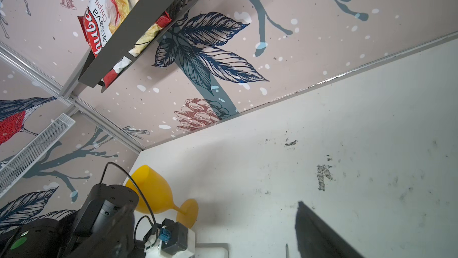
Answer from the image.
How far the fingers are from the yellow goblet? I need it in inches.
11.6

